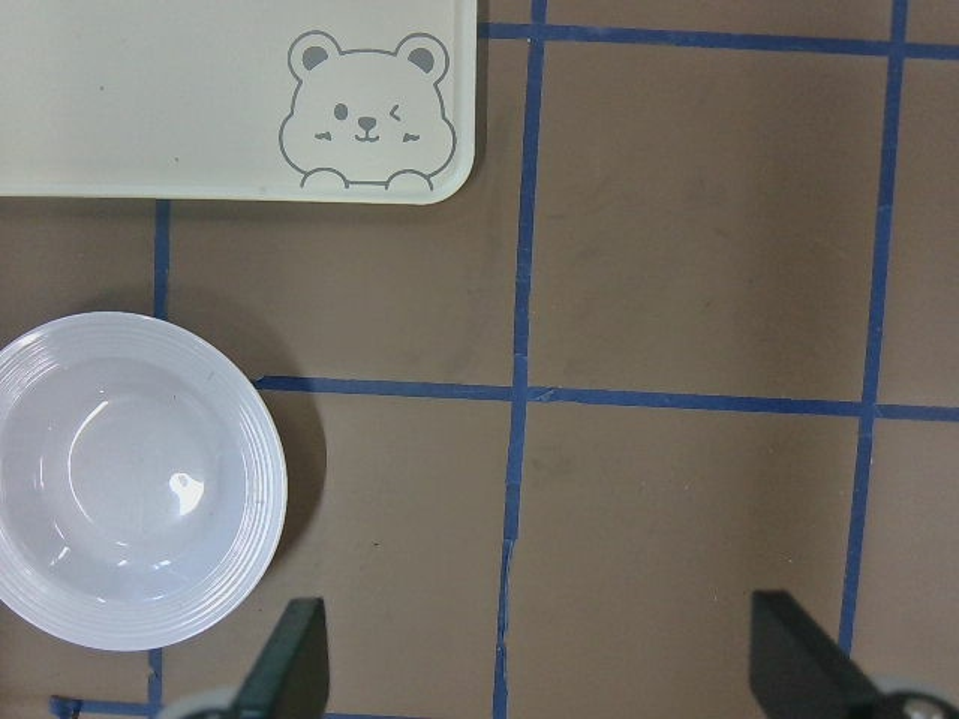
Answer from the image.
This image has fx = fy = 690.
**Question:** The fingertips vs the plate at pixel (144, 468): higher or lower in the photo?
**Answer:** Lower.

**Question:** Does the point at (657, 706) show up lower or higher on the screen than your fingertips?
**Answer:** Lower.

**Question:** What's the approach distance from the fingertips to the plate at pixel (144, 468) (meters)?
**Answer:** Roughly 0.314 m.

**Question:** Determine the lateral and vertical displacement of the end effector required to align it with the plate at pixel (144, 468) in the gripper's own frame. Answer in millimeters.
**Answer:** Left: 245 mm and down: 46 mm.

